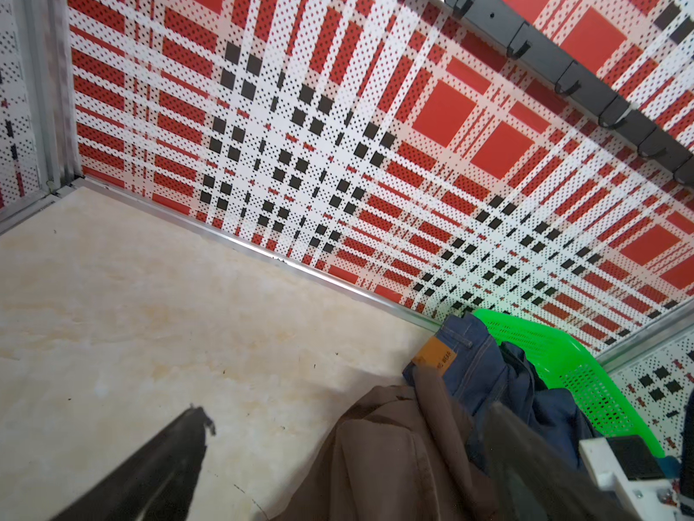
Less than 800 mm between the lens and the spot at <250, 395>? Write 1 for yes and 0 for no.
1
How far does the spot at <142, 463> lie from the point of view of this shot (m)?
That's 0.070 m.
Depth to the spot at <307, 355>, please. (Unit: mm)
Its depth is about 454 mm.
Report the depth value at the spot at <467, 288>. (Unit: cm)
The depth is 67.2 cm.
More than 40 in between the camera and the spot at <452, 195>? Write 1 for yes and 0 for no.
0
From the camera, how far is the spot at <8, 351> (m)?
Close to 0.292 m.
